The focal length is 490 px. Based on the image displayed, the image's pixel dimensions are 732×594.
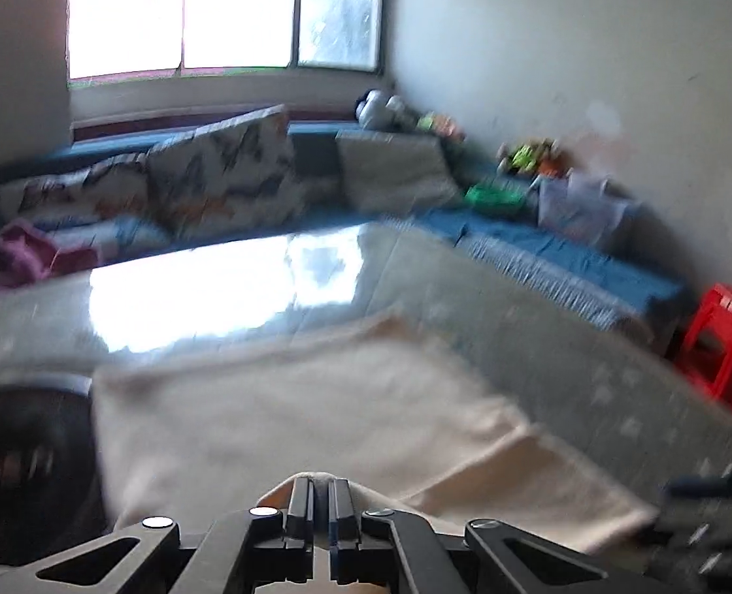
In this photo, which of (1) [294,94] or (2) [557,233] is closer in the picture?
(2) [557,233]

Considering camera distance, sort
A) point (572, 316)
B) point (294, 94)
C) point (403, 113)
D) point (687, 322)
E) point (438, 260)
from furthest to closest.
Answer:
point (294, 94), point (403, 113), point (687, 322), point (438, 260), point (572, 316)

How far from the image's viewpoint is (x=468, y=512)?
25.3 centimetres

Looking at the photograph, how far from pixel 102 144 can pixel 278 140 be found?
733mm

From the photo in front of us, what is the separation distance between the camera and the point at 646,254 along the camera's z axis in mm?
1951

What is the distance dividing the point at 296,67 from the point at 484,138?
1217 mm

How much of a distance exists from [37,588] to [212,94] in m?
2.830

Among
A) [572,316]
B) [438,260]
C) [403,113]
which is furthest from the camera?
[403,113]

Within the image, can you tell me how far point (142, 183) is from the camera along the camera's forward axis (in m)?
1.683

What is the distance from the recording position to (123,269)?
1.848 ft

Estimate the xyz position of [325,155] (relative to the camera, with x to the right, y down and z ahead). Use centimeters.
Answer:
(-17.5, -66.4, 220.1)

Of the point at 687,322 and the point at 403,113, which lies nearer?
the point at 687,322

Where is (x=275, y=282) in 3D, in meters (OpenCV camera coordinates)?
(-0.102, -0.018, 0.545)

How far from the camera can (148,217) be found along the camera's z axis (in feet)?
5.577

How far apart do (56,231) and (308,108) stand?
159.7 centimetres

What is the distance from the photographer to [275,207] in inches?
77.44

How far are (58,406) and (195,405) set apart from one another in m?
0.116

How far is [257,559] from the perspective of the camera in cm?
9.3

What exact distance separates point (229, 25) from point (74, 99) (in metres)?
1.002

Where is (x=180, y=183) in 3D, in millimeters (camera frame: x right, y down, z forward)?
(-701, -459, 1758)

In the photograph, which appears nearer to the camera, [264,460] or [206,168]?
[264,460]

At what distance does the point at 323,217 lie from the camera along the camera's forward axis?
2047mm

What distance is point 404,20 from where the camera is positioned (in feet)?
9.415
